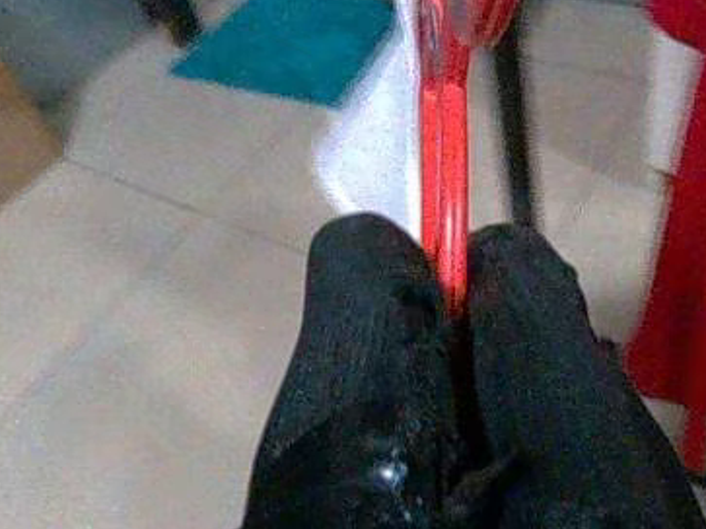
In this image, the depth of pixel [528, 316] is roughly 3.0 in.
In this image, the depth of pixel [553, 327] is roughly 2.9 in.
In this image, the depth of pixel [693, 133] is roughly 19.1 in.
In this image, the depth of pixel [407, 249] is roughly 3.3 in.
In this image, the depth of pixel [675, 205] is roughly 21.0 in.
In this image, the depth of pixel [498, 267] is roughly 3.3 in.
